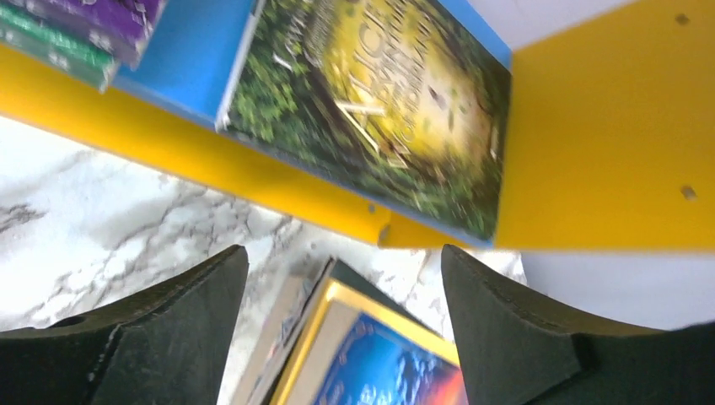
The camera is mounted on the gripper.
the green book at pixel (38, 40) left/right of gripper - Left
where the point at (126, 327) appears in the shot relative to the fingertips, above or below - Below
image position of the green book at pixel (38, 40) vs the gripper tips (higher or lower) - Higher
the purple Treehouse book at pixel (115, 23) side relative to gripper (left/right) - Left
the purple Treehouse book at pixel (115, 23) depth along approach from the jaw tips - 2.8 centimeters
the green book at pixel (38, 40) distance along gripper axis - 3.4 centimeters
